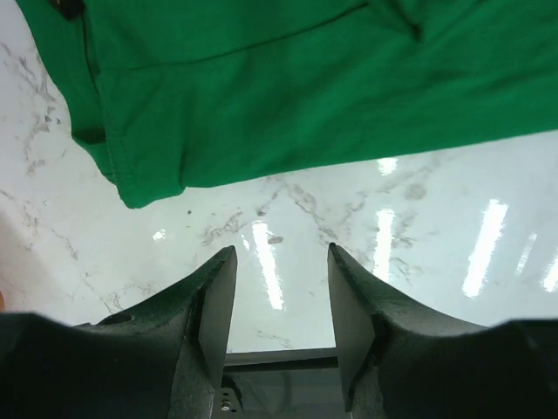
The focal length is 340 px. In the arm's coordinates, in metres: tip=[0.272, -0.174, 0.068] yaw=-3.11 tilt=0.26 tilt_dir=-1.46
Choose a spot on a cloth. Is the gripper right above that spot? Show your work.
Cloth: pixel (187, 92)
Where the gripper would land: (283, 180)
Gap right in the image ≈ -0.044 m
Gap up in the image ≈ 0.055 m
Image right, in the arm's axes = (cos(yaw), sin(yaw)) = (cos(-3.11), sin(-3.11)) = (-1.000, -0.032)
Image up, in the arm's axes = (-sin(yaw), cos(yaw)) = (0.032, -1.000)
Move = gap right * image right + gap up * image up = -0.044 * (-1.000, -0.032) + 0.055 * (0.032, -1.000) = (0.046, -0.054) m
New position = tip + move = (0.272, -0.174) + (0.046, -0.054) = (0.318, -0.228) m
Length of the move = sqrt(0.046^2 + (-0.054)^2) = 0.071 m
Lined up (within 0.02 m)? 0.071 >= 0.02, so no
